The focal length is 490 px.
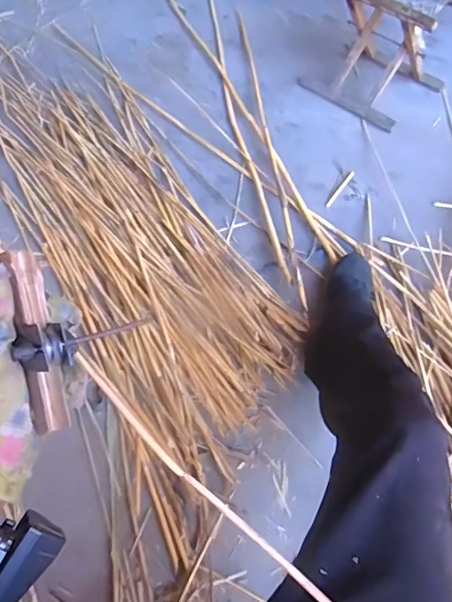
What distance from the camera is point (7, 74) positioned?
1338 millimetres

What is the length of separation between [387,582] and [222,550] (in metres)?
0.38

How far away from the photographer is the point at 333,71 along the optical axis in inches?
55.52

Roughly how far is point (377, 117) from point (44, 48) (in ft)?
3.21

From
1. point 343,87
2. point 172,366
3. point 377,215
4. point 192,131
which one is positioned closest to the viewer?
point 172,366

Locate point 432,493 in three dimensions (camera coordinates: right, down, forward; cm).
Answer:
(18.8, 17.6, 45.6)

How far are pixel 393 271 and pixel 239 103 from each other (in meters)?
0.63

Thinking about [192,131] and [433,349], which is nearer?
[433,349]

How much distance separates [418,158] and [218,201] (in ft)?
1.74

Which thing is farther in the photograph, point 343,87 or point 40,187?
point 343,87

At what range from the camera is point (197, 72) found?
1397mm

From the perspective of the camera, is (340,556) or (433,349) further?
(433,349)

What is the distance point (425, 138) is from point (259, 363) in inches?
31.59

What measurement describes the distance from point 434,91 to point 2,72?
1.20m

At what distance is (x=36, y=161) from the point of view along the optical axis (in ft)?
3.75

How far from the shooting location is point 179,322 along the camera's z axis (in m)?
0.90

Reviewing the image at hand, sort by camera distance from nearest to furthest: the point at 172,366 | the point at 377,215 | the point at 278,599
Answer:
the point at 278,599
the point at 172,366
the point at 377,215

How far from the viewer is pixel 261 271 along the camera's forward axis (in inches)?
41.06

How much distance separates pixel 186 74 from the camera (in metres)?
1.39

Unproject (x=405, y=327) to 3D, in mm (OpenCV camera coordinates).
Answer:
(331, 48, 911)

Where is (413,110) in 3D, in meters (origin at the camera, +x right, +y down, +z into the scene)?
(0.501, -0.511, 1.305)

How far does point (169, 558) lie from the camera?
0.74 m

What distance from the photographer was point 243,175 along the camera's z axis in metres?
1.15
